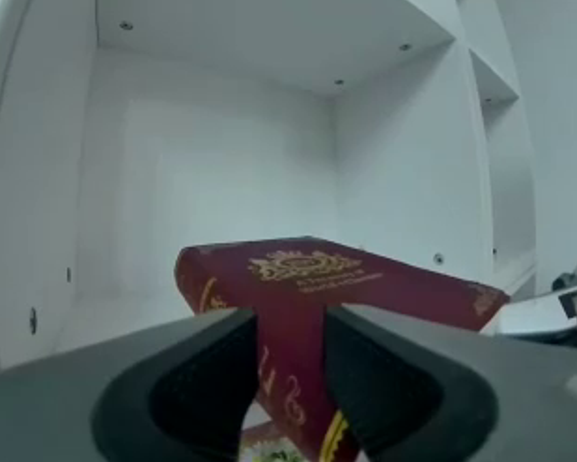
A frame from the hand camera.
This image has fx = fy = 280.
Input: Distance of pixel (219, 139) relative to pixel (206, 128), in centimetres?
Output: That's roughly 2.3 cm.
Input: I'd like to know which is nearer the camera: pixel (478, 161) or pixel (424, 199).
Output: Pixel (478, 161) is closest.
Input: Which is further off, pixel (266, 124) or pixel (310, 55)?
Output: Farther: pixel (266, 124)
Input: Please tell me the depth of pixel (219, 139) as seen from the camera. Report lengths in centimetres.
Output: That's 35.5 cm.
